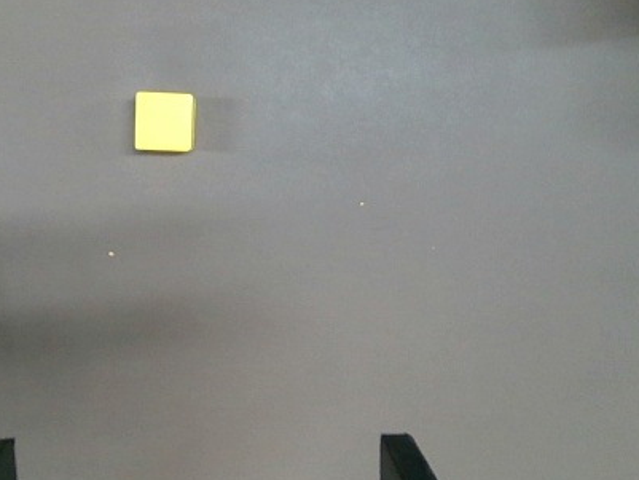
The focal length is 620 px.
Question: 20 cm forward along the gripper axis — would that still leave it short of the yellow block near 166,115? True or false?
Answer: True.

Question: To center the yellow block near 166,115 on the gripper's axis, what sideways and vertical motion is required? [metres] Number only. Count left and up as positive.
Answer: [0.048, 0.108]

